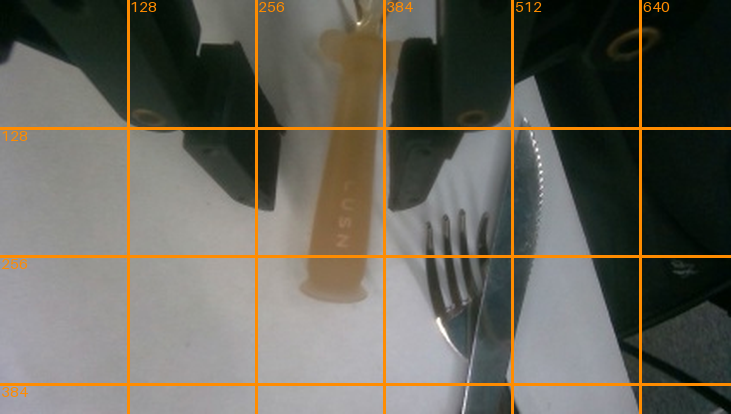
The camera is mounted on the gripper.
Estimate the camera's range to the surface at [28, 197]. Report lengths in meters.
0.111 m
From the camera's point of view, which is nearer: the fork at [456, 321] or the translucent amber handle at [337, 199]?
the translucent amber handle
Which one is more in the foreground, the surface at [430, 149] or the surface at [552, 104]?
the surface at [430, 149]
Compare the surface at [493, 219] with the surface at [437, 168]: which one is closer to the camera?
the surface at [437, 168]
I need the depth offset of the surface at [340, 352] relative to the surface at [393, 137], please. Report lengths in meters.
0.045 m
